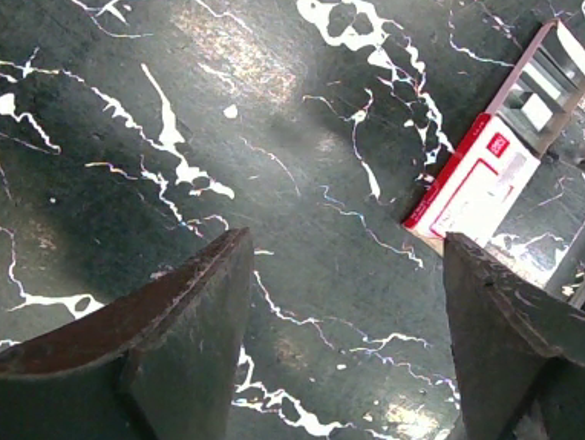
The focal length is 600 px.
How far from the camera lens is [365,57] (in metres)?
0.260

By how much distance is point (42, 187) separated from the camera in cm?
23.6

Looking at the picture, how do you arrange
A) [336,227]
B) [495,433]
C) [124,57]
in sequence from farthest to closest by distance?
[336,227], [124,57], [495,433]

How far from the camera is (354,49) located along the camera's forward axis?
10.14 inches

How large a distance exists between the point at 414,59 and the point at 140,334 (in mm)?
216

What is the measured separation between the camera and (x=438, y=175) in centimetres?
28.4

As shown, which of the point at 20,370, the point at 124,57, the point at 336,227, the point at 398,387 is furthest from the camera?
the point at 398,387

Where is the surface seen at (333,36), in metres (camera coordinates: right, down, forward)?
(0.018, -0.080, 0.253)

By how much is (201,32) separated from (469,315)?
0.554 ft

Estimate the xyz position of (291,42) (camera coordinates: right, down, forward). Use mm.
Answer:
(0, -75, 249)

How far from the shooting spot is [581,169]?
31.0 cm

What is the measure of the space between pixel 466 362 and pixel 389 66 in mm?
174

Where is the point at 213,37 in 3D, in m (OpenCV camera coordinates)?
(-0.032, -0.074, 0.240)

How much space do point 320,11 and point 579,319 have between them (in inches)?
7.65

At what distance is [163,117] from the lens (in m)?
0.242

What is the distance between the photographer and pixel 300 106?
0.257 m

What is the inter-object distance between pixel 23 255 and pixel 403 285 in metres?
0.167

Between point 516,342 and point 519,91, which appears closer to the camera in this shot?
point 516,342

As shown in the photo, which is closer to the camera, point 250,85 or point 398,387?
point 250,85

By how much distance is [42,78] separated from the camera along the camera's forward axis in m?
0.226

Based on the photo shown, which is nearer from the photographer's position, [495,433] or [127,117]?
[495,433]

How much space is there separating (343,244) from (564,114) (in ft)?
0.432

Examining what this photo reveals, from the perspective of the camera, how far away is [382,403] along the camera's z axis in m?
0.307
